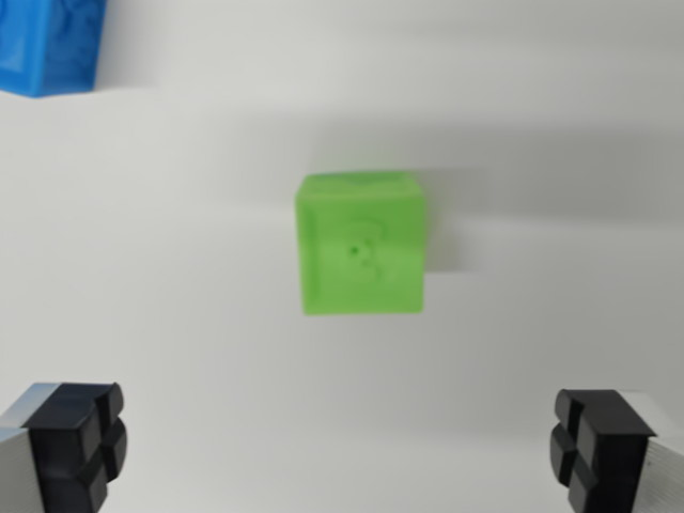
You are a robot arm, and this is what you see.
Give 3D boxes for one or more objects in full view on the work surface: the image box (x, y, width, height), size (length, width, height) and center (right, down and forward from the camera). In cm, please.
green block: [296, 172, 130, 142], [5.6, 5.2, 5.2], [0.9, -0.9, 25.3] cm

